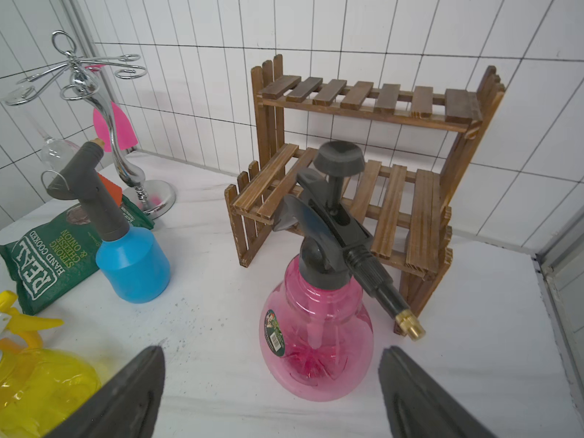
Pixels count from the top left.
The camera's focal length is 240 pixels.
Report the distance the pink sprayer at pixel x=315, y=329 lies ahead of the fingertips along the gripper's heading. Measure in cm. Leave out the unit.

12.1

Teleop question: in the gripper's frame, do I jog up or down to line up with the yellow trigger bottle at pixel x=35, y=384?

down

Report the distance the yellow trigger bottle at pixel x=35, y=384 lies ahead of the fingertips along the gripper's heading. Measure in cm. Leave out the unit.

10.5

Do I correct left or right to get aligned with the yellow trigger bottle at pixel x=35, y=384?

left

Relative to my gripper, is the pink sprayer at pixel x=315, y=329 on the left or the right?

right

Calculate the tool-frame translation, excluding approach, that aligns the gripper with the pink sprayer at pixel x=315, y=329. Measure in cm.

4.4 to the right and 12.5 down

